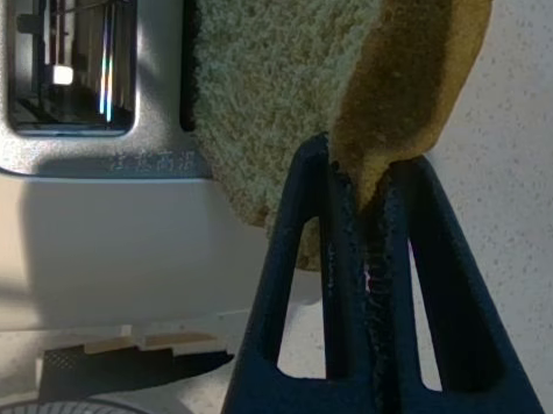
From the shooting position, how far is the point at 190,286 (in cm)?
19.7

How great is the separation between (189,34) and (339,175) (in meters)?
0.09

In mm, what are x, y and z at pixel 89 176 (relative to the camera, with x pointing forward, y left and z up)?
(178, 44, 7)

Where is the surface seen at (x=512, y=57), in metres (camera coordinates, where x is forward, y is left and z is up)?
(0.437, -0.138, 0.088)

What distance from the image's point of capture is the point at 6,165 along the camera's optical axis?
0.17 meters

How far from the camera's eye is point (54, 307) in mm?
187

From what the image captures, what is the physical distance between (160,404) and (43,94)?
0.796ft

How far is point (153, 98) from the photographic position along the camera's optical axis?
179mm

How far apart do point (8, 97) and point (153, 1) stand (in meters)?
0.04

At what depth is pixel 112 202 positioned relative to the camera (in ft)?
0.59

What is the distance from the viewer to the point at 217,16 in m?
0.17

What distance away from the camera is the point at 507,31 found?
1.413ft

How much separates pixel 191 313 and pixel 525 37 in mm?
315

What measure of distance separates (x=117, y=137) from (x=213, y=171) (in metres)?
0.02

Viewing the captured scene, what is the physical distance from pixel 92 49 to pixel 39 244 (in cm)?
4.7

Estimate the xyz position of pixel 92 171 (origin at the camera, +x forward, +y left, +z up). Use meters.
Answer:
(0.178, 0.044, 0.009)

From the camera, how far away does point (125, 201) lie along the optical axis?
0.596 feet

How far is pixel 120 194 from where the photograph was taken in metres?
0.18
